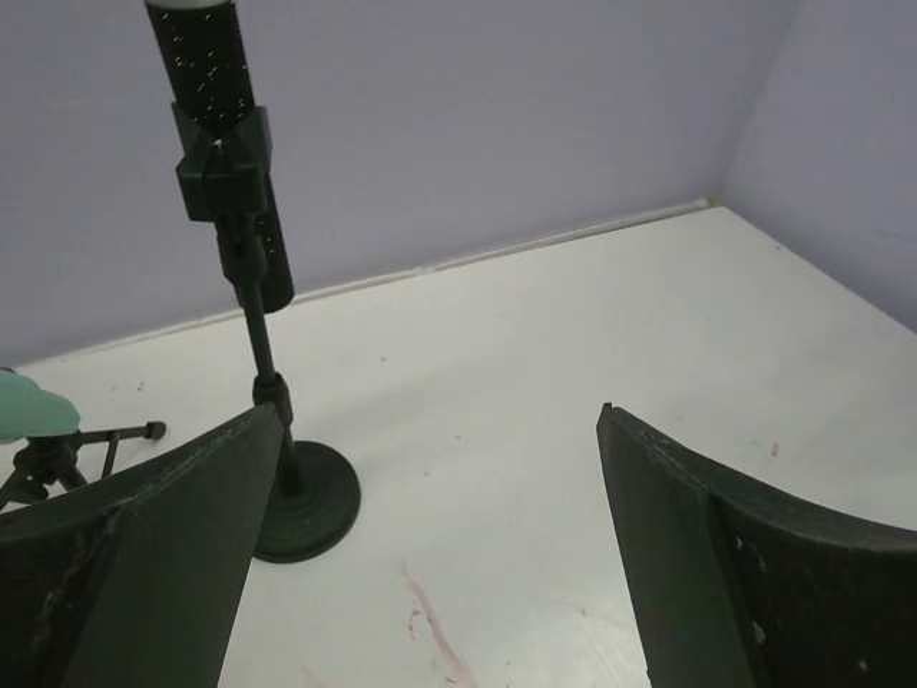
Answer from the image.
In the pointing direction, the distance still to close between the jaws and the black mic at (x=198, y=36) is 18.9 cm.
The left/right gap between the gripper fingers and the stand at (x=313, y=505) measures 11.5 cm left.
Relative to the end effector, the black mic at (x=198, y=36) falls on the left.
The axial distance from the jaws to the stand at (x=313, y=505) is 11.5 cm.
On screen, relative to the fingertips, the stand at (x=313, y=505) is lower.
